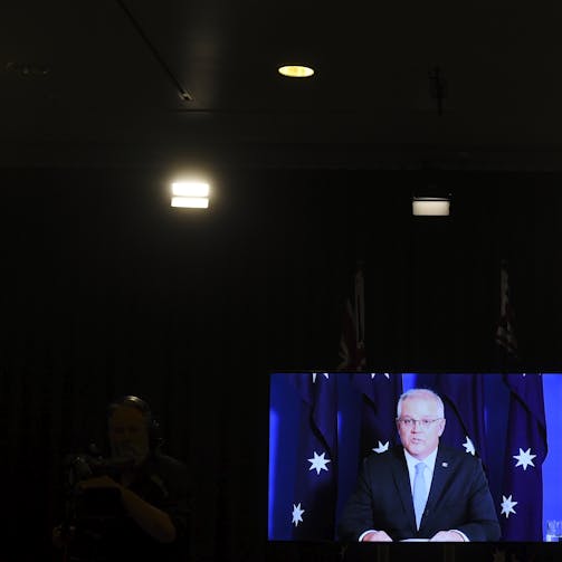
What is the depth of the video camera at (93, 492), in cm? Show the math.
Edges: (89, 448), (89, 523)
Real size ~ 23.5 cm
Size in pixels = 523 - 448 = 75 px
Focal length ~ 1120 px
Depth = focal length * real size / size in pixels = 1120 * 23.5 / 75 = 350.9 cm
